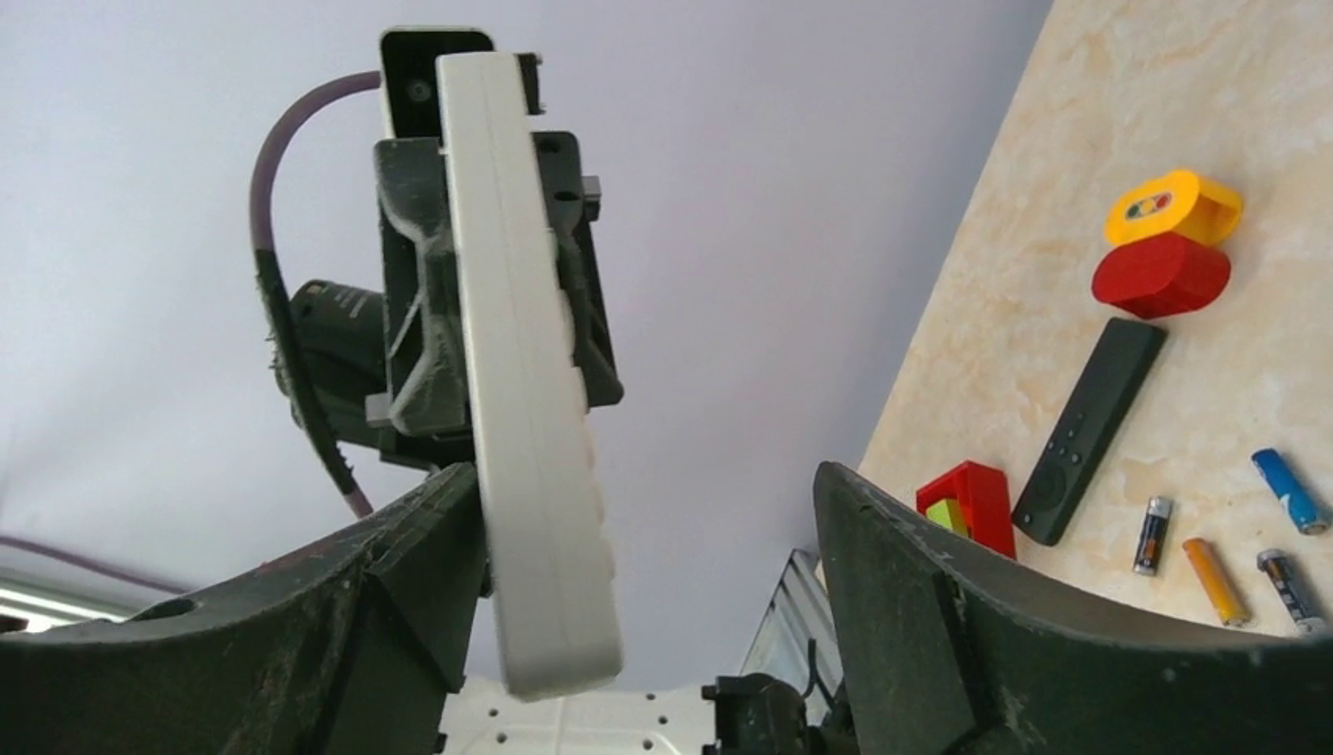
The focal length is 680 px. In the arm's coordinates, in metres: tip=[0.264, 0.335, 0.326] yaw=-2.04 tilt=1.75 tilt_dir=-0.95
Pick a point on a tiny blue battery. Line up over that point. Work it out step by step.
Tiny blue battery: pixel (1297, 496)
Where the gripper would land: right of the picture
Offset right in the picture ≈ 0.031 m, after correcting for the viewing angle (in raw pixels, the point is left of the landing spot)
Offset up in the picture ≈ 0.129 m
Picture right, in the arm's axes = (cos(yaw), sin(yaw)) = (cos(-2.04), sin(-2.04)) = (-0.452, -0.892)
Picture up, in the arm's axes = (-sin(yaw), cos(yaw)) = (0.892, -0.452)
Move = offset right × picture right + offset up × picture up = 0.031 × (-0.452, -0.892) + 0.129 × (0.892, -0.452) = (0.101, -0.086) m
Goal = tip + move = (0.264, 0.335) + (0.101, -0.086) = (0.365, 0.249) m
Length of the move = √(0.101² + (-0.086)²) = 0.133 m
Lined up before moving (within 0.02 m)? 0.133 ≥ 0.02, so no
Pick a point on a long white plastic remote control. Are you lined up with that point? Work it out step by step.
Long white plastic remote control: pixel (557, 625)
Where the gripper would land: right of the picture
Offset right in the picture ≈ -0.007 m
Offset up in the picture ≈ -0.045 m
Picture right, in the arm's axes = (cos(yaw), sin(yaw)) = (cos(-2.04), sin(-2.04)) = (-0.452, -0.892)
Picture up, in the arm's axes = (-sin(yaw), cos(yaw)) = (0.892, -0.452)
Move = offset right × picture right + offset up × picture up = -0.007 × (-0.452, -0.892) + (-0.045) × (0.892, -0.452) = (-0.037, 0.027) m
Goal = tip + move = (0.264, 0.335) + (-0.037, 0.027) = (0.227, 0.362) m
Length of the move = √((-0.037)² + 0.027²) = 0.046 m
Lined up (within 0.02 m)? 0.046 ≥ 0.02, so no
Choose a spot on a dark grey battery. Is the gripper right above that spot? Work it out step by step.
Dark grey battery: pixel (1159, 504)
Where the gripper would land: right of the picture
Offset right in the picture ≈ -0.009 m
Offset up in the picture ≈ 0.185 m
Picture right, in the arm's axes = (cos(yaw), sin(yaw)) = (cos(-2.04), sin(-2.04)) = (-0.452, -0.892)
Picture up, in the arm's axes = (-sin(yaw), cos(yaw)) = (0.892, -0.452)
Move = offset right × picture right + offset up × picture up = -0.009 × (-0.452, -0.892) + 0.185 × (0.892, -0.452) = (0.169, -0.076) m
Goal = tip + move = (0.264, 0.335) + (0.169, -0.076) = (0.433, 0.259) m
Length of the move = √(0.169² + (-0.076)²) = 0.185 m
Lined up (within 0.02 m)? 0.185 ≥ 0.02, so no
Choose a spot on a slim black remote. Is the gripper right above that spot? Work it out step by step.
Slim black remote: pixel (1131, 338)
Where the gripper would land: right of the picture
Offset right in the picture ≈ 0.063 m, after correcting for the viewing angle (in raw pixels, the point is left of the landing spot)
Offset up in the picture ≈ 0.261 m
Picture right, in the arm's axes = (cos(yaw), sin(yaw)) = (cos(-2.04), sin(-2.04)) = (-0.452, -0.892)
Picture up, in the arm's axes = (-sin(yaw), cos(yaw)) = (0.892, -0.452)
Move = offset right × picture right + offset up × picture up = 0.063 × (-0.452, -0.892) + 0.261 × (0.892, -0.452) = (0.204, -0.174) m
Goal = tip + move = (0.264, 0.335) + (0.204, -0.174) = (0.468, 0.161) m
Length of the move = √(0.204² + (-0.174)²) = 0.268 m
Lined up (within 0.02 m)? 0.268 ≥ 0.02, so no
